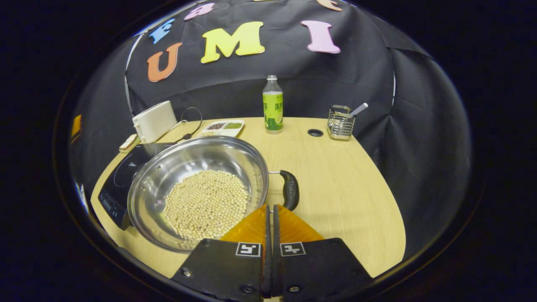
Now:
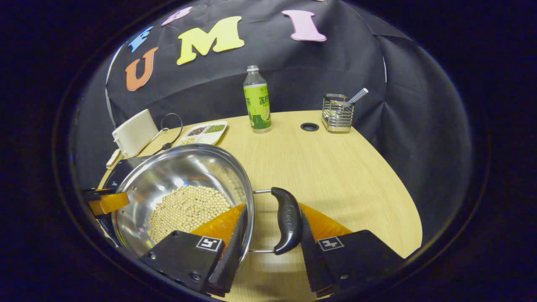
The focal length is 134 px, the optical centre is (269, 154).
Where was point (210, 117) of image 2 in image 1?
[228, 115]
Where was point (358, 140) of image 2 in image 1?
[356, 148]
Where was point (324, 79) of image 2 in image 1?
[335, 90]
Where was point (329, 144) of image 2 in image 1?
[330, 149]
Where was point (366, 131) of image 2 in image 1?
[369, 141]
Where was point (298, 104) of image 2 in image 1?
[308, 111]
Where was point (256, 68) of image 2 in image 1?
[275, 78]
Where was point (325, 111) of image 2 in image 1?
[330, 120]
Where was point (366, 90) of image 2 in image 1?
[366, 105]
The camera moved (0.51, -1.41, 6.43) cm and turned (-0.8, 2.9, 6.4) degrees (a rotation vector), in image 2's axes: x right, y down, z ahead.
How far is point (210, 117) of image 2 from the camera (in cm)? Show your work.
In image 1: (228, 115)
Lens distortion: too large to triangulate
Estimated depth ≈ 62.3 cm
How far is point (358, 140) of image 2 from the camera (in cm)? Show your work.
In image 1: (356, 148)
Lens distortion: too large to triangulate
Estimated depth ≈ 30.3 cm
